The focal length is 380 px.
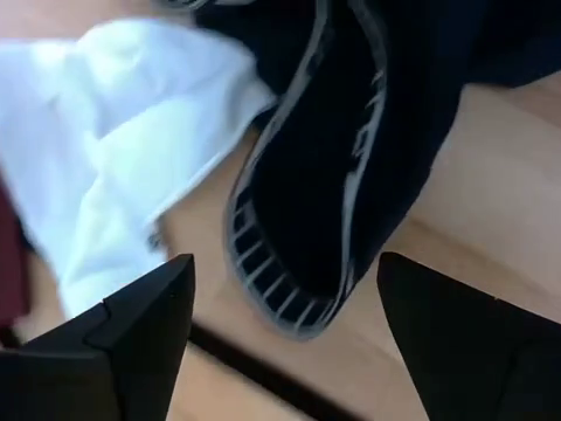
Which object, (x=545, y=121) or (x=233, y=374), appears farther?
(x=233, y=374)

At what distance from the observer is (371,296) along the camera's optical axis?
16.9cm

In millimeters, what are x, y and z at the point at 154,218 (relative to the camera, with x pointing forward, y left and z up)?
(176, 59, -4)

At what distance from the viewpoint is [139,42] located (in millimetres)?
178

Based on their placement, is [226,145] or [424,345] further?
[226,145]

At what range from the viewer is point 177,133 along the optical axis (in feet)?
0.539

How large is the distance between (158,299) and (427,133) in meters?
0.091

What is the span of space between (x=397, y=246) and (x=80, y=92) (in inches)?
6.80

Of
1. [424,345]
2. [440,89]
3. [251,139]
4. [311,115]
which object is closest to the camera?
[424,345]

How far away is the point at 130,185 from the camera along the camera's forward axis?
0.177 meters

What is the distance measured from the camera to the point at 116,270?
18.8cm

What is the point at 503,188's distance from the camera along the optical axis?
15.7 cm

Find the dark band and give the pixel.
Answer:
(268, 372)

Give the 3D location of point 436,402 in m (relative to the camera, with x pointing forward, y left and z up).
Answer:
(0.081, -0.033, -0.040)

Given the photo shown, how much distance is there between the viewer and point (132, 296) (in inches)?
3.05

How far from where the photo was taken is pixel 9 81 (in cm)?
19.1

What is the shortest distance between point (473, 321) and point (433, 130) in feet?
0.218

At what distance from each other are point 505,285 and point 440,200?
0.042 metres
